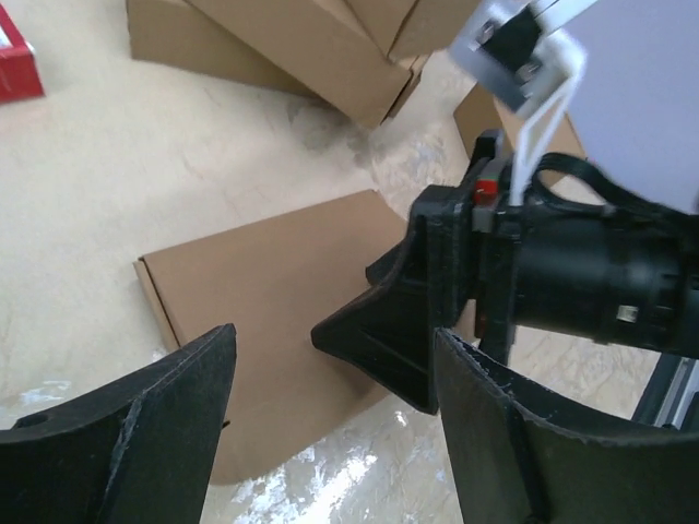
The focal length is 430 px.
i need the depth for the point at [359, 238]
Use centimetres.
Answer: 32.7 cm
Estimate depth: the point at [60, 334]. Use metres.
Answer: 0.267 m
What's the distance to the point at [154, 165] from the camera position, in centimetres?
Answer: 33.6 cm
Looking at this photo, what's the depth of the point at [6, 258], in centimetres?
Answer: 27.2 cm
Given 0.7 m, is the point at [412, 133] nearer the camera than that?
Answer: Yes
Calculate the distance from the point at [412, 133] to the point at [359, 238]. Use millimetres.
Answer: 194 mm
